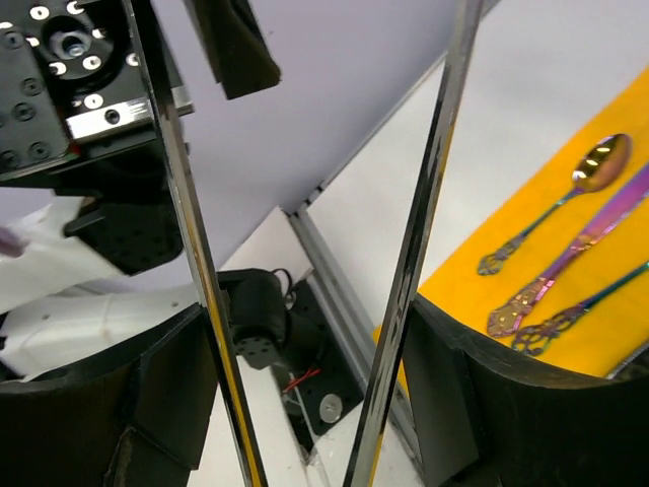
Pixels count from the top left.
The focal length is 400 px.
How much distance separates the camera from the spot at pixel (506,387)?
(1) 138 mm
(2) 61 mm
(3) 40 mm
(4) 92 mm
(2) 61 mm
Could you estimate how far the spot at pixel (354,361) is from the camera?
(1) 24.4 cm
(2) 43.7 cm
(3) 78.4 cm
(2) 43.7 cm
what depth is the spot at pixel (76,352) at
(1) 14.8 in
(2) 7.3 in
(1) 14.8 in
